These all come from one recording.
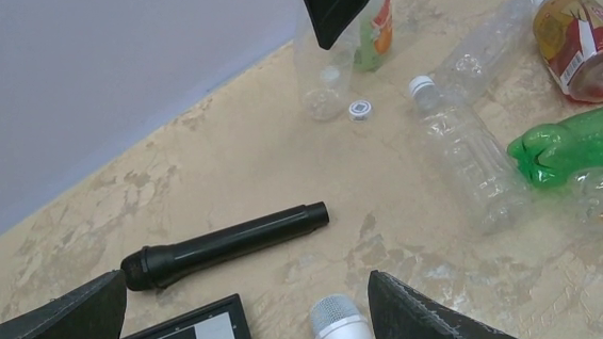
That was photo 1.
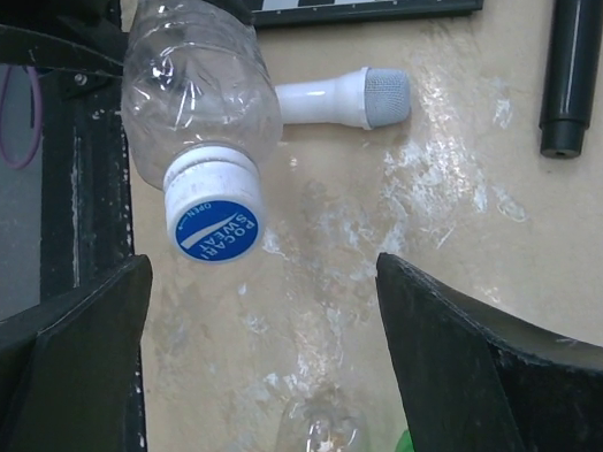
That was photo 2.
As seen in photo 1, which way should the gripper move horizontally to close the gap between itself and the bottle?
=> right
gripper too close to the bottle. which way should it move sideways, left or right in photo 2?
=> right
